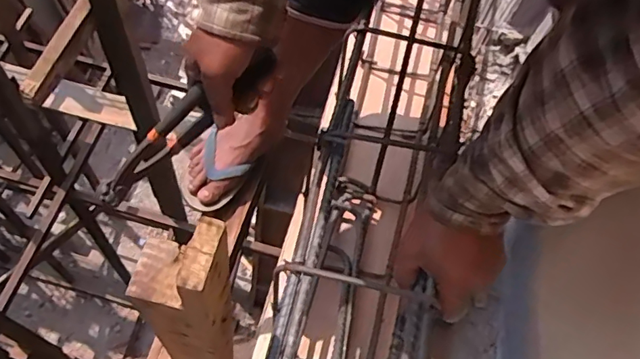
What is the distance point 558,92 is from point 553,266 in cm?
46.9

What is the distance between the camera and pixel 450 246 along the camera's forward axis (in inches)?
18.70

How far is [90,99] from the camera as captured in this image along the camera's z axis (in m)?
2.133

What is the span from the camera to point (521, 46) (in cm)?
121.7

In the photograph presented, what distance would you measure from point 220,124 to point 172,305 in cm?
19.7

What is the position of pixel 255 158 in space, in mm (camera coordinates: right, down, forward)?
(-118, -35, 875)

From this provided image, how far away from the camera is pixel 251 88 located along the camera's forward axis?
46.9cm

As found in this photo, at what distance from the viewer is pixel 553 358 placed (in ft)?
2.262

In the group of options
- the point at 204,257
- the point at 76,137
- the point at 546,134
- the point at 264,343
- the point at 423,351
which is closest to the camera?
the point at 204,257

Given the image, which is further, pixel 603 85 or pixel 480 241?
pixel 480 241

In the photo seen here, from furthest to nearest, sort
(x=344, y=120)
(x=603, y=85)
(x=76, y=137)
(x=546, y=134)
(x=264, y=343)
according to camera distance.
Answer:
(x=76, y=137) → (x=264, y=343) → (x=344, y=120) → (x=546, y=134) → (x=603, y=85)

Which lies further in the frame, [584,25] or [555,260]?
[555,260]

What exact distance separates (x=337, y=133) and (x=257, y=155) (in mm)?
353

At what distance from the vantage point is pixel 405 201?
2.894ft

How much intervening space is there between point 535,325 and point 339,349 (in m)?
0.289

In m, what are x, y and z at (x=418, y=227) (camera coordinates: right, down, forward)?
(0.092, 0.048, 0.491)

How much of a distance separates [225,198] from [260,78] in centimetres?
43.0

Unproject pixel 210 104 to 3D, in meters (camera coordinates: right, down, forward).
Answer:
(-0.104, -0.069, 0.459)

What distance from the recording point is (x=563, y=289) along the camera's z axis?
2.351 ft

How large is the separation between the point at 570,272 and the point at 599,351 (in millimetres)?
129

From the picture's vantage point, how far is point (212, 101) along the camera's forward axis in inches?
17.95

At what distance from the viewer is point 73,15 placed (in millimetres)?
1033

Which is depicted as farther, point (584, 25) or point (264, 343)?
point (264, 343)
